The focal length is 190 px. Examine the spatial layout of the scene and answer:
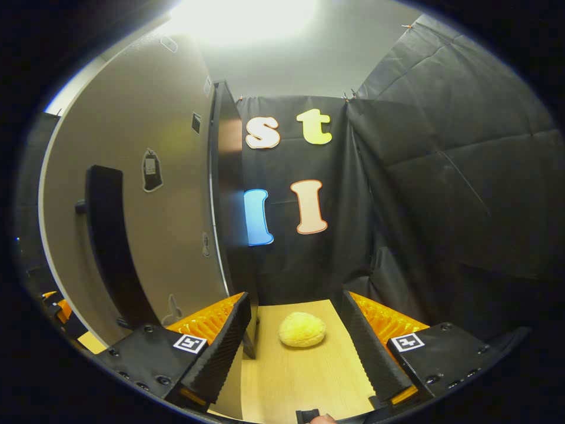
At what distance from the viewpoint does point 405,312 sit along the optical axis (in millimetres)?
558

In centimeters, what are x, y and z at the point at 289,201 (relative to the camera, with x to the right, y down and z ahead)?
(3.3, -5.3, 84.0)

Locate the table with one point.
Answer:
(306,377)

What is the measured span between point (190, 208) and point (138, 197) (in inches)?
4.71

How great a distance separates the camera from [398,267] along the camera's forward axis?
68.1 cm

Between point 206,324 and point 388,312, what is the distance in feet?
0.39

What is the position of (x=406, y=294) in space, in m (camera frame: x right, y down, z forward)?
(0.521, 0.400, 0.594)

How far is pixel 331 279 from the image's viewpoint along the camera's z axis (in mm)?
853

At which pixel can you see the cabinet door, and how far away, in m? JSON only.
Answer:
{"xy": [153, 235], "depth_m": 0.157}

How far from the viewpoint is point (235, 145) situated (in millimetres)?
533

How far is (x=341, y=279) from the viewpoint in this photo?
84.7 centimetres

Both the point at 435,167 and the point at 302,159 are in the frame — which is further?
the point at 302,159

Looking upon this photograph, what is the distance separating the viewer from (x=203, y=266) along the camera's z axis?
0.27m

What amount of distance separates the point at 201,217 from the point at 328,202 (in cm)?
67.2

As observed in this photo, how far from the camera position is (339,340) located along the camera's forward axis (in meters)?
0.45

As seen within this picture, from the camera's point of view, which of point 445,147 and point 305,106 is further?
point 305,106

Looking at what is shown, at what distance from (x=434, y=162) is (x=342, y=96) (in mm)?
859

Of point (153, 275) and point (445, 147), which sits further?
point (445, 147)

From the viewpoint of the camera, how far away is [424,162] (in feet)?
1.42
